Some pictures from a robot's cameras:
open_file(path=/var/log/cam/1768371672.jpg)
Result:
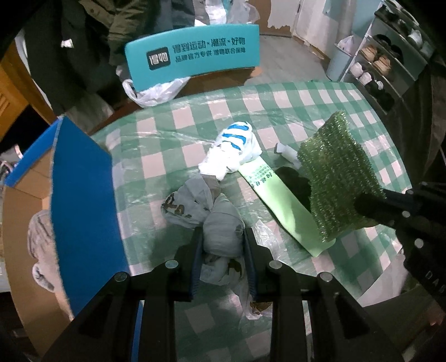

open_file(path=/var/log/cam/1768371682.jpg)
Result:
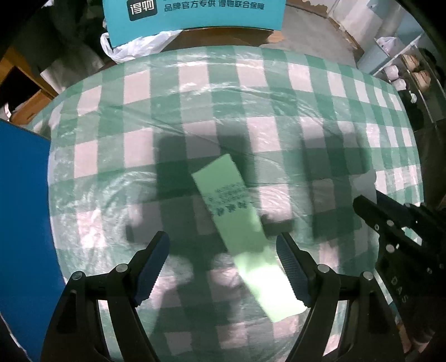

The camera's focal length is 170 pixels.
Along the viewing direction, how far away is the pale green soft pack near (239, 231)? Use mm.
141

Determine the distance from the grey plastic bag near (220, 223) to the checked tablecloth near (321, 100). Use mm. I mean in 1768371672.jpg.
336

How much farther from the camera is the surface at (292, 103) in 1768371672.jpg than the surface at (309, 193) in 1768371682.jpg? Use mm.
114

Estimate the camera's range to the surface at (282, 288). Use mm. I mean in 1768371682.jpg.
140

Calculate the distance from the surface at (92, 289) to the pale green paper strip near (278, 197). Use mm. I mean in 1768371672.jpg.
230

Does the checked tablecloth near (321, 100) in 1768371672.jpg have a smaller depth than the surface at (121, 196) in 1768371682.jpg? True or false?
false

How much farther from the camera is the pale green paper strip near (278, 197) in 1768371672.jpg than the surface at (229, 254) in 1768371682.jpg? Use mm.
68

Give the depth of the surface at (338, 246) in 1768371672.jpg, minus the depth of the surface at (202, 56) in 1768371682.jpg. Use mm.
60

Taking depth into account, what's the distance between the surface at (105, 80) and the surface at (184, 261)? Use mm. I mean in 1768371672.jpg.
523

